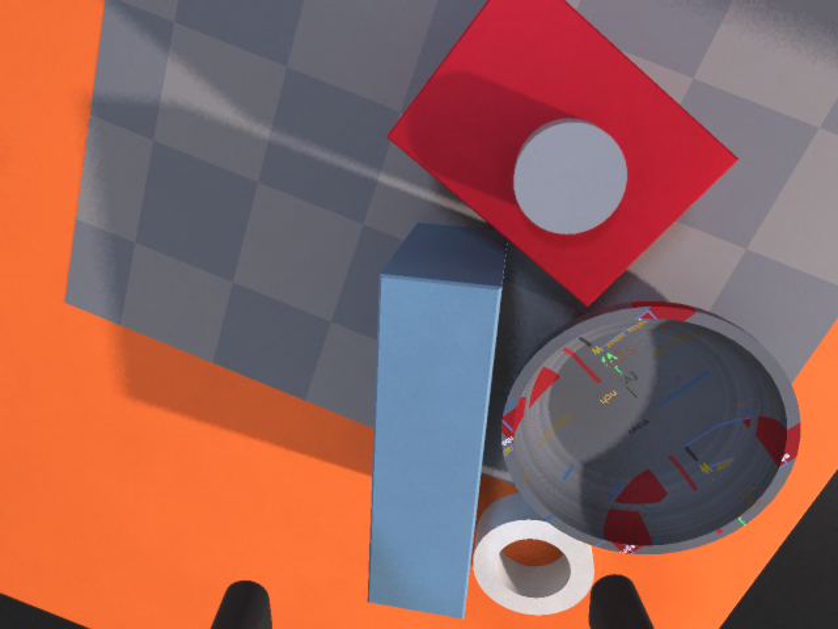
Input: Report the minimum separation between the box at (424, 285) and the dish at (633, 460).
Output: 0.006m
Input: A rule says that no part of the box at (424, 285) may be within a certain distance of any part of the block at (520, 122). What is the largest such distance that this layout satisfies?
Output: 0.011m
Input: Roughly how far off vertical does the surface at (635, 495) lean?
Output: 46 deg
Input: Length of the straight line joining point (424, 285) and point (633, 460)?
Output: 0.138m
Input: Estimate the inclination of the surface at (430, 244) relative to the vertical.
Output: 0 deg
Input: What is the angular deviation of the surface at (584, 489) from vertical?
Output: 43 deg
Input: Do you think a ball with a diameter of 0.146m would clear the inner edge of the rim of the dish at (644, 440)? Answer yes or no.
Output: no
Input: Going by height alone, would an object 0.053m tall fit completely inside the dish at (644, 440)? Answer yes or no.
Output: no
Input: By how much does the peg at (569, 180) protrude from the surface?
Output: 0.015m
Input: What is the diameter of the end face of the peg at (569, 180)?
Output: 0.026m
